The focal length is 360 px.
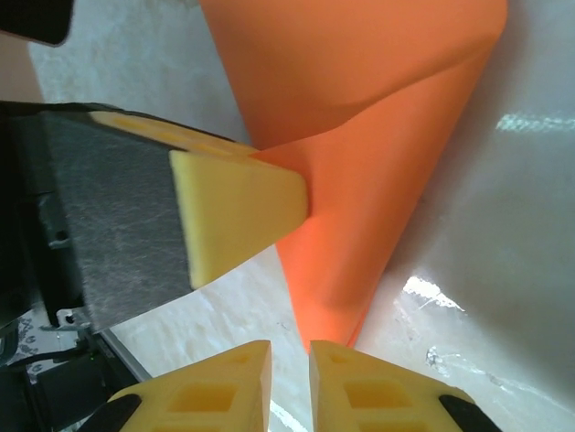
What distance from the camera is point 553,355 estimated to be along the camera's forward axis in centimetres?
8.5

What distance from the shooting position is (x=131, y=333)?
318 millimetres

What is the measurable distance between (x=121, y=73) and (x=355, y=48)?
179mm

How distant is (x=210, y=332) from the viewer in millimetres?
209

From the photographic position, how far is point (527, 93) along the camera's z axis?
0.08 metres

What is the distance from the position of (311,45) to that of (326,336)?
0.10 m

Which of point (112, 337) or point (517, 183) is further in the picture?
point (112, 337)

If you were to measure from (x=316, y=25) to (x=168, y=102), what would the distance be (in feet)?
0.35

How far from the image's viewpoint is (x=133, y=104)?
225 mm

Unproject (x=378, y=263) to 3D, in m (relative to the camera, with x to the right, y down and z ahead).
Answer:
(0.027, 0.014, 0.108)

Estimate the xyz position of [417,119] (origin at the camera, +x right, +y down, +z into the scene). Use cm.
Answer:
(3.2, -2.4, 8.9)

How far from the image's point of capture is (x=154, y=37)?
192 mm

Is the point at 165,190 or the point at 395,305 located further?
the point at 395,305

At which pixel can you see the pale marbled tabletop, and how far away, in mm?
(508, 272), 89 mm

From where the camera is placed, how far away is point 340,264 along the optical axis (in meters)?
0.11

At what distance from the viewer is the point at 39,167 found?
8.5 cm

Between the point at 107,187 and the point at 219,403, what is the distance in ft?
0.17

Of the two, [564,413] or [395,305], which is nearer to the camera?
[564,413]
